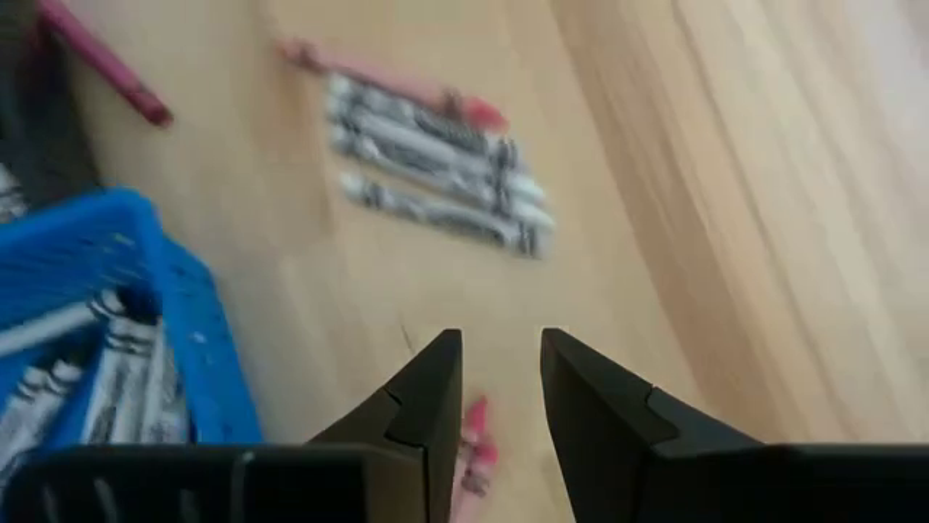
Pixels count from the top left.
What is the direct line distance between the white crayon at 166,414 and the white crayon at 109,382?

2.3 centimetres

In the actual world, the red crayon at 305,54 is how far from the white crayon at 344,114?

3.0 centimetres

